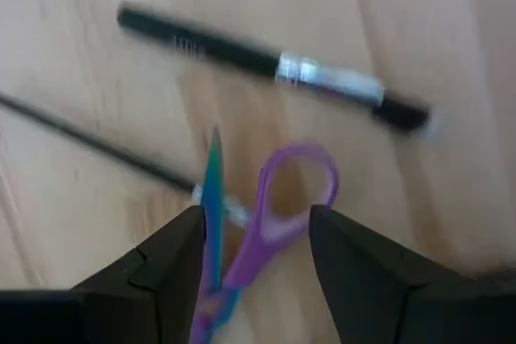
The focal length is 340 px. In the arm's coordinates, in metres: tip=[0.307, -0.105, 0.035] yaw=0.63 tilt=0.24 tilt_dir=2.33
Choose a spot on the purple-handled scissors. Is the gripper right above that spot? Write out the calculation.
Purple-handled scissors: at (279, 202)
Where the gripper would land: (254, 192)
Error right in the picture ≈ 0.012 m
Error up in the picture ≈ -0.006 m
Picture right, in the arm's axes = (cos(yaw), sin(yaw)) = (cos(0.63), sin(0.63)) = (0.808, 0.589)
Picture up, in the arm's axes = (-sin(yaw), cos(yaw)) = (-0.589, 0.808)
Move = error right · picture right + error up · picture up = 0.012 · (0.808, 0.589) + (-0.006) · (-0.589, 0.808) = (0.013, 0.002) m
Goal = tip + move = (0.307, -0.105) + (0.013, 0.002) = (0.320, -0.103) m
Distance to move = √(0.013² + 0.002²) = 0.013 m
Lined up (within 0.02 m)? 0.013 < 0.02, so yes
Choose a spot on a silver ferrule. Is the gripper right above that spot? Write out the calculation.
Silver ferrule: at (329, 79)
Where the gripper would land: (254, 192)
Error right in the picture ≈ 0.031 m
Error up in the picture ≈ 0.048 m
Picture right, in the arm's axes = (cos(yaw), sin(yaw)) = (cos(0.63), sin(0.63)) = (0.808, 0.589)
Picture up, in the arm's axes = (-sin(yaw), cos(yaw)) = (-0.589, 0.808)
Move = error right · picture right + error up · picture up = 0.031 · (0.808, 0.589) + 0.048 · (-0.589, 0.808) = (-0.003, 0.057) m
Goal = tip + move = (0.307, -0.105) + (-0.003, 0.057) = (0.304, -0.048) m
Distance to move = √((-0.003)² + 0.057²) = 0.057 m
Lined up (within 0.02 m)? 0.057 ≥ 0.02, so no
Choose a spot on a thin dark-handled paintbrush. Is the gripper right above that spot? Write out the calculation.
Thin dark-handled paintbrush: at (88, 138)
Where the gripper would land: (254, 192)
Error right in the picture ≈ -0.074 m
Error up in the picture ≈ 0.023 m
Picture right, in the arm's axes = (cos(yaw), sin(yaw)) = (cos(0.63), sin(0.63)) = (0.808, 0.589)
Picture up, in the arm's axes = (-sin(yaw), cos(yaw)) = (-0.589, 0.808)
Move = error right · picture right + error up · picture up = -0.074 · (0.808, 0.589) + 0.023 · (-0.589, 0.808) = (-0.073, -0.025) m
Goal = tip + move = (0.307, -0.105) + (-0.073, -0.025) = (0.234, -0.130) m
Distance to move = √((-0.073)² + (-0.025)²) = 0.077 m
Lined up (within 0.02 m)? 0.077 ≥ 0.02, so no
